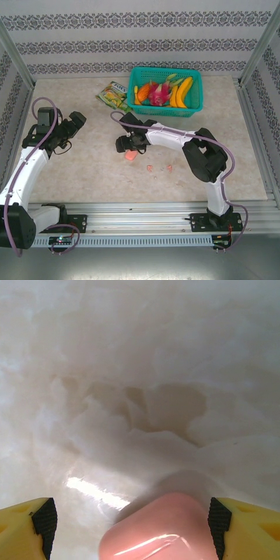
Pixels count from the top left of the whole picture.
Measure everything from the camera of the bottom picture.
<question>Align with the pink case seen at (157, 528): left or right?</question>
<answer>right</answer>
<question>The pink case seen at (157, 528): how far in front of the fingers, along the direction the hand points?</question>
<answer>approximately 0.6 cm</answer>
